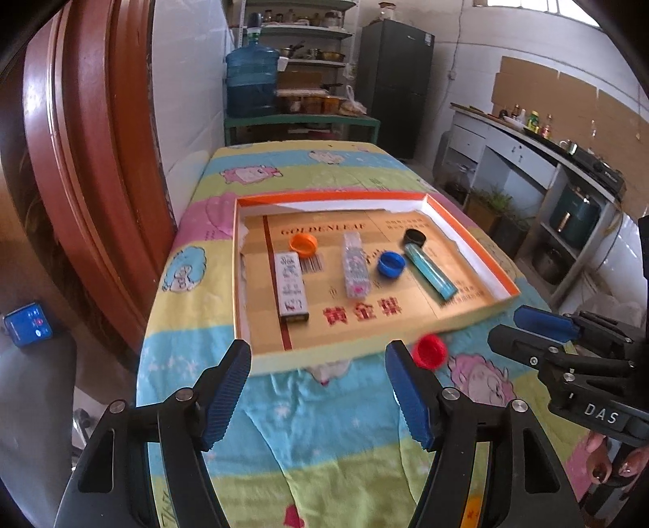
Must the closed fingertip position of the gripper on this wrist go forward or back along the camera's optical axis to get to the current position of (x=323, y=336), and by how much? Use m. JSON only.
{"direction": "forward", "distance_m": 0.078}

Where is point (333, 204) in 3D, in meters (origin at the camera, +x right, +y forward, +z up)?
(0.019, 0.347, 0.105)

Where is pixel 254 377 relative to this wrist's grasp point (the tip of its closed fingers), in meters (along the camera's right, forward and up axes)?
(-0.050, 0.046, -0.041)

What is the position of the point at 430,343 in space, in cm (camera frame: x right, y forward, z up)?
(9.5, 19.8, -5.7)

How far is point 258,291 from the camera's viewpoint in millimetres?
235

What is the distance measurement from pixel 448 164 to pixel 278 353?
183.8cm

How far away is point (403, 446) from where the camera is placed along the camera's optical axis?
5.68 inches

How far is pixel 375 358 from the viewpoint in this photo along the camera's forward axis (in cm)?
19.6

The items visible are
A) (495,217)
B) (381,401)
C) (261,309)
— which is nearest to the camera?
(381,401)

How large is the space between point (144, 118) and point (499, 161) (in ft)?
5.733

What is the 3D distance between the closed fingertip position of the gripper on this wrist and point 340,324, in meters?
0.090

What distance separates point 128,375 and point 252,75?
1.281 metres

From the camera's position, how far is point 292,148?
608mm

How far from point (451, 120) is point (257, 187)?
2304 millimetres

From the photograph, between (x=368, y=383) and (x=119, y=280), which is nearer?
(x=368, y=383)

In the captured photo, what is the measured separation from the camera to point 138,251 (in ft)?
0.761

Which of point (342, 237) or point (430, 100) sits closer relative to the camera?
point (342, 237)

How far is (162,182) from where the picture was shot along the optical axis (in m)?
0.258

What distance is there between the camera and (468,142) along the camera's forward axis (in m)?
1.212

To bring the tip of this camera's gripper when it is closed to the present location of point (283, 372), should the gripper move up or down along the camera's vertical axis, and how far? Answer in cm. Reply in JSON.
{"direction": "down", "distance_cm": 3.8}

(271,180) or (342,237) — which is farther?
(271,180)

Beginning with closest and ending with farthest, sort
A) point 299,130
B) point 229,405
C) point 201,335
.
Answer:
1. point 229,405
2. point 201,335
3. point 299,130

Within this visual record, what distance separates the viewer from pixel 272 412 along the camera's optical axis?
158 millimetres

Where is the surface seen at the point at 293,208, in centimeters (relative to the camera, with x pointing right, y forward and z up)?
(-3.6, 33.6, 9.7)

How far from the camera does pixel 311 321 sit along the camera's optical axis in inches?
8.59

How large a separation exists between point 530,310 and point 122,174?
1.246 feet

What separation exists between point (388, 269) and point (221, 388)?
21.1 cm
